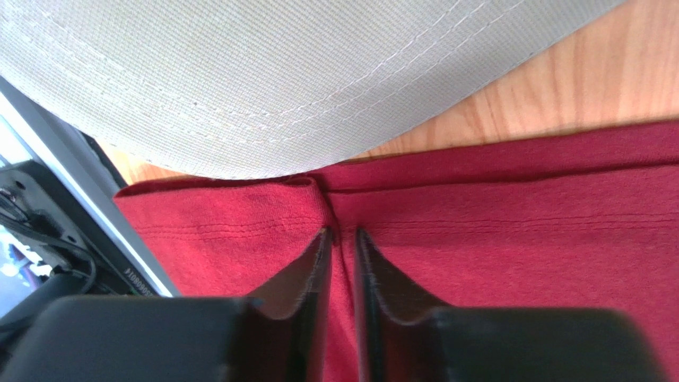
> Do you think point (575, 290) or point (310, 43) is closer to the camera?
point (310, 43)
> What distance is point (23, 119) from the camera at?
roughly 6.9 inches
> what depth is point (593, 172) at
roughly 4.1 inches
> Given point (162, 218) and point (502, 146), return the one farther from the camera.
point (162, 218)
